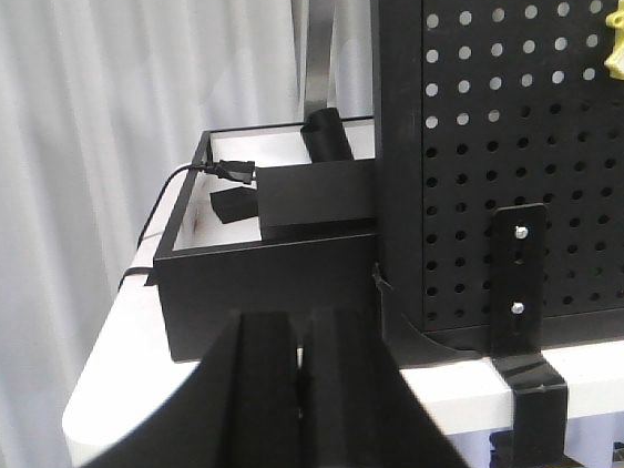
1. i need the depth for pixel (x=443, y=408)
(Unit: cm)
Pixel (x=443, y=408) sits about 31.1 cm away.
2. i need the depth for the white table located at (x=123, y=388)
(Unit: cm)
The white table located at (x=123, y=388) sits about 33.1 cm away.
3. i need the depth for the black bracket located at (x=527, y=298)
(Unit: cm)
The black bracket located at (x=527, y=298) sits about 31.6 cm away.
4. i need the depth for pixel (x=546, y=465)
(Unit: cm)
Pixel (x=546, y=465) sits about 31.9 cm away.
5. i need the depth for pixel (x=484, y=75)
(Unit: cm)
Pixel (x=484, y=75) sits about 27.2 cm away.
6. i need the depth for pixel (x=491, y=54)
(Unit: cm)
Pixel (x=491, y=54) sits about 26.9 cm away.
